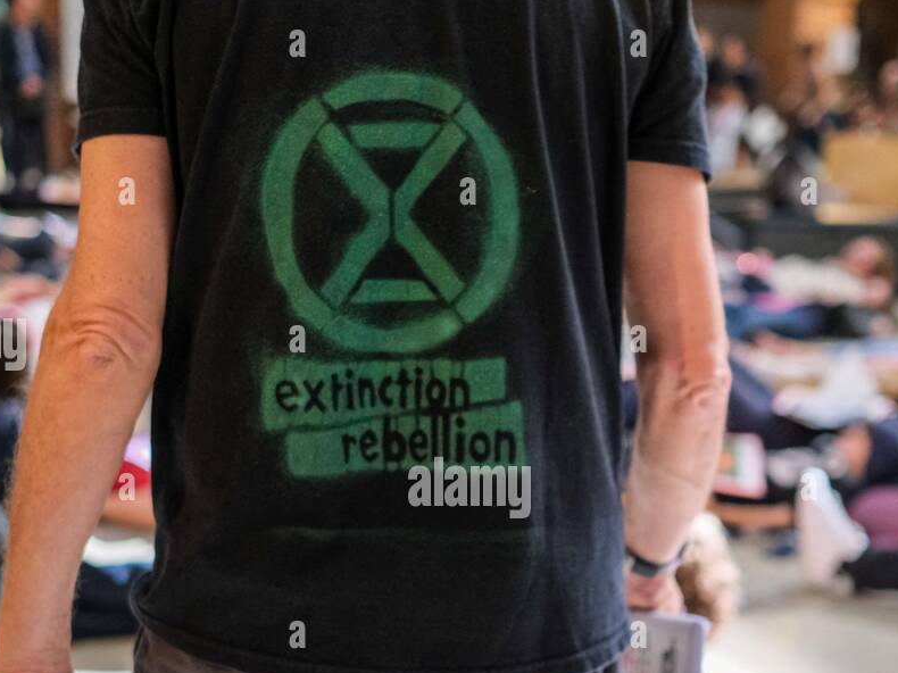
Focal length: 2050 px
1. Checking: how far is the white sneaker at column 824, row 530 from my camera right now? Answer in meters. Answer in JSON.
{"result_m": 3.8}
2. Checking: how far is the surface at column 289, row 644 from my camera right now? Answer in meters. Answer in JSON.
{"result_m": 1.9}
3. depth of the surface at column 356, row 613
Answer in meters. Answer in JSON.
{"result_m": 1.9}
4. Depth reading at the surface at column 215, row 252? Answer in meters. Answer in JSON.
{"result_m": 1.9}
